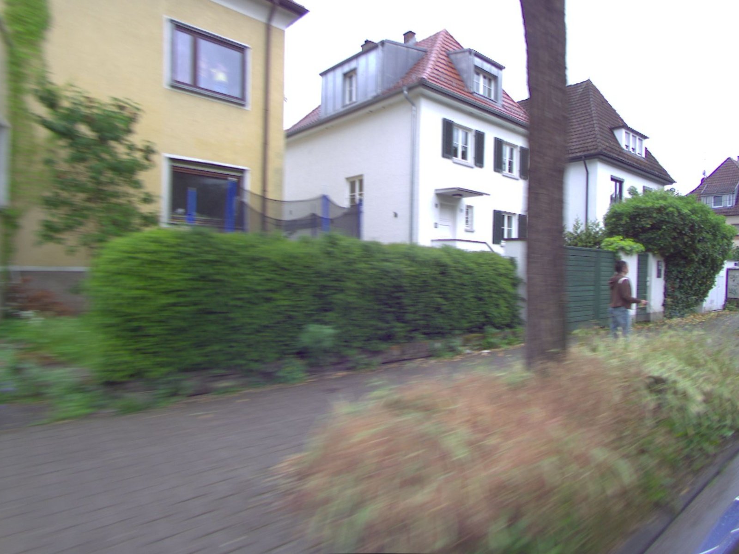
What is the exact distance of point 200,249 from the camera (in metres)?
4.94

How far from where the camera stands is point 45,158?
8049mm

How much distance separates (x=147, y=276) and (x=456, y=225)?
43.9 ft

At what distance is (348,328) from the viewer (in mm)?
6074

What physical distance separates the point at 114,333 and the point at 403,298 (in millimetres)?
3684

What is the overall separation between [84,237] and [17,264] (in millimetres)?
2320

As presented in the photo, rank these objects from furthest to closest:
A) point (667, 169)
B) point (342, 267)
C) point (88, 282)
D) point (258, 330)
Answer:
point (667, 169)
point (342, 267)
point (258, 330)
point (88, 282)

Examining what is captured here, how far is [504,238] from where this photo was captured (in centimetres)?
1896

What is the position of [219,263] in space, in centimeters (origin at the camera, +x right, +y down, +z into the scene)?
(-163, -14, 501)

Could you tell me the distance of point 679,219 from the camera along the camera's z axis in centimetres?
1177

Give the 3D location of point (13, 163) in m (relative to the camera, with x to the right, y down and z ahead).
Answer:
(-6.68, -2.05, 8.79)

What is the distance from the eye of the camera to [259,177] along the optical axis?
39.5 feet

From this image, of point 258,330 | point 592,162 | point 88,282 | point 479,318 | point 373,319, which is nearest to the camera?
point 88,282

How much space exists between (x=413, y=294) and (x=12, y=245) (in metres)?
7.74

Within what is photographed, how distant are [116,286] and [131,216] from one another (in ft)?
21.0

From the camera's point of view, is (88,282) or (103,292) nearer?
(103,292)

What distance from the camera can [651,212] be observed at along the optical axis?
12192mm

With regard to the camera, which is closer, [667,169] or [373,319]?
[373,319]

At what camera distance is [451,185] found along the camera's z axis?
53.7 feet

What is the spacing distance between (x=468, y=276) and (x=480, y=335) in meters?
1.01

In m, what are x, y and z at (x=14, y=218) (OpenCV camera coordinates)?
(-6.65, -1.05, 8.77)

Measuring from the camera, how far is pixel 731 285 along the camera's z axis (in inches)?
679

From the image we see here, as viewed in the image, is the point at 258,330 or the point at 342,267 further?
the point at 342,267
